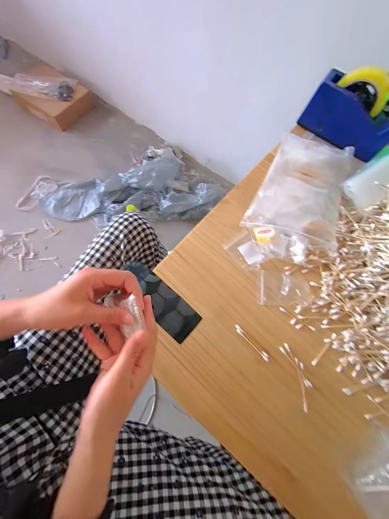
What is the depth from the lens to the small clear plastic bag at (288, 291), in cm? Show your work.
Edges: (258, 288), (311, 291)
Actual span across the view: about 10.1 cm
Span in pixels = sqrt((311 - 258)^2 + (291 - 288)^2) = 53 px
Focal length: about 200 px
Distance from the camera = focal length * actual span / span in pixels = 200 * 10.1 / 53 = 38.1 cm
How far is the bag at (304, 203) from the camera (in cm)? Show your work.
Edges: (309, 139), (281, 257)
Actual span across the view: about 25.8 cm
Span in pixels = sqrt((309 - 281)^2 + (257 - 139)^2) = 121 px
Distance from the camera = focal length * actual span / span in pixels = 200 * 25.8 / 121 = 42.6 cm
